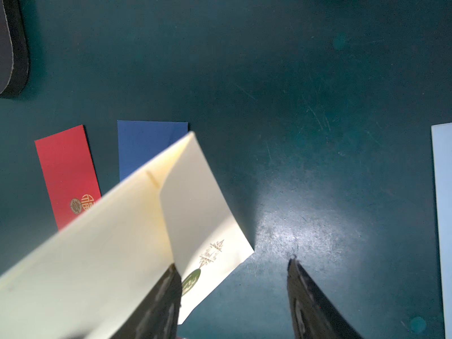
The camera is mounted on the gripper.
> which way do i move the gripper sideways to line up with the red envelope near column 68, row 173?
left
> In the picture, does the blue envelope near column 148, row 140 sit to the left or to the right of the jaws of the gripper?
left
> i'm wondering: would 30 cm forward take the fingertips past the red envelope near column 68, row 173? (Y/N)
Y
